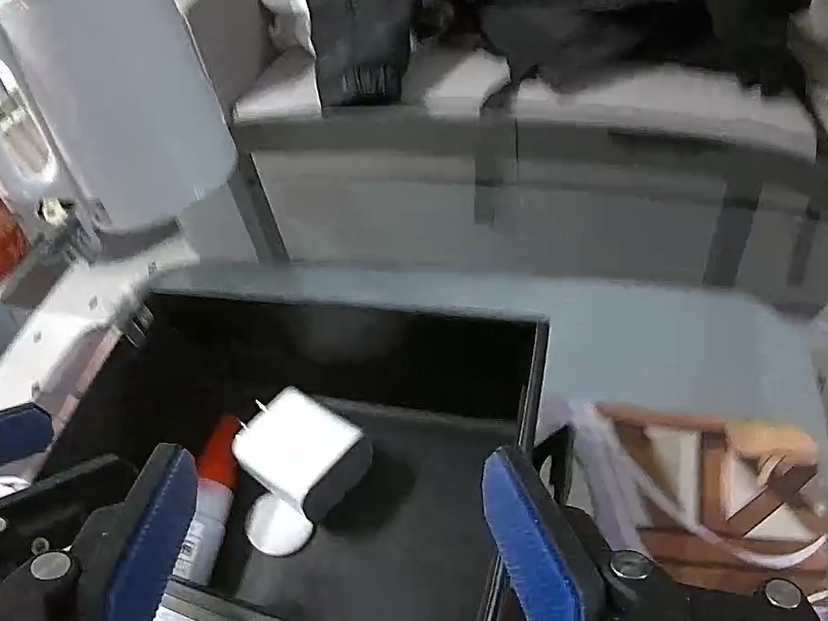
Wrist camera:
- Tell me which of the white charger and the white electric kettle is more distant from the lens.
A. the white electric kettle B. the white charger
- A
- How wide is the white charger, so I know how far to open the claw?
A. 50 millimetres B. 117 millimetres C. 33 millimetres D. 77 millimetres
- A
